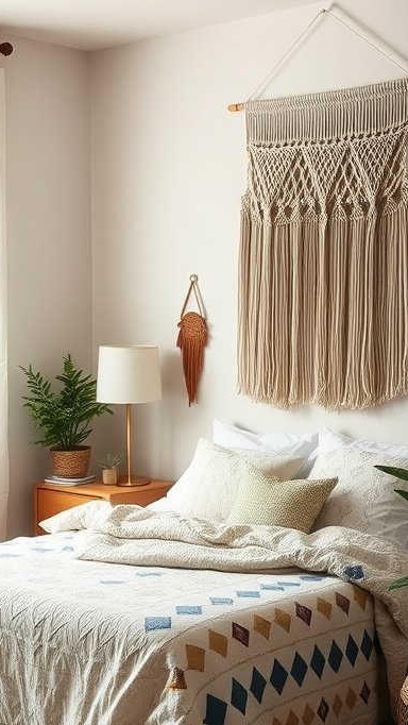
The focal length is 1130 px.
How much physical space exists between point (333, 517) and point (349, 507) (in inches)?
2.9

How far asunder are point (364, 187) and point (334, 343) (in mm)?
646

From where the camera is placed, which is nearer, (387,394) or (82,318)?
(387,394)

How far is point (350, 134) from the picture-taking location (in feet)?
15.2

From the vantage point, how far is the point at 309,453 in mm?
4666

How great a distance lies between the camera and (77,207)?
5.69 meters

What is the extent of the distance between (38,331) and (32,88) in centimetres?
116

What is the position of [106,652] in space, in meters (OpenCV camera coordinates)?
(-0.27, 0.81, 3.15)

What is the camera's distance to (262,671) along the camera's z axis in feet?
10.4

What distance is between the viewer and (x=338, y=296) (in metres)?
4.65

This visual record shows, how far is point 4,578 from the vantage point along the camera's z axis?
363 centimetres

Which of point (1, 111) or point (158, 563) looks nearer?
point (158, 563)

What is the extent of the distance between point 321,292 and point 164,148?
1.24m

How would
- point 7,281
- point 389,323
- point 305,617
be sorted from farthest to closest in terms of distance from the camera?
point 7,281 > point 389,323 > point 305,617

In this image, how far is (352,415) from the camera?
4.70 m

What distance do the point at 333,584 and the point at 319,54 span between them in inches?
91.7

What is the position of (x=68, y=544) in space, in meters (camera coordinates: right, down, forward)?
(-0.50, 0.67, 4.17)

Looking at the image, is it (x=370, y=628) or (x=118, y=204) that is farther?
(x=118, y=204)

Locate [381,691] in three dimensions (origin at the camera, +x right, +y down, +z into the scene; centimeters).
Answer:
(59, 108, 369)

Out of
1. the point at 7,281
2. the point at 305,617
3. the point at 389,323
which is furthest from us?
the point at 7,281

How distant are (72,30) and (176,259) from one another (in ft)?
3.78

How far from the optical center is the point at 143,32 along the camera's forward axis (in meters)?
5.29

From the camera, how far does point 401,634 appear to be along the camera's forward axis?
3.69 meters
